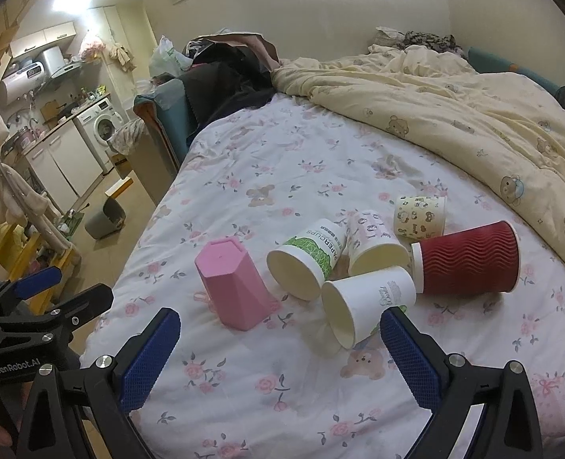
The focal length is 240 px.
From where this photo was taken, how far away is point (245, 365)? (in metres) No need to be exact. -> 0.23 metres
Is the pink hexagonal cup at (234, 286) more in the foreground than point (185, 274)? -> yes
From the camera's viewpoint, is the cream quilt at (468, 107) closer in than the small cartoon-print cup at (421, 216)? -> no
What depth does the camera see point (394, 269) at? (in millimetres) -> 226 millimetres
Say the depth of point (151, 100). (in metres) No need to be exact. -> 0.48 metres
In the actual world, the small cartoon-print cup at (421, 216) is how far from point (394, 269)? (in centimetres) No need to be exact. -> 9 centimetres
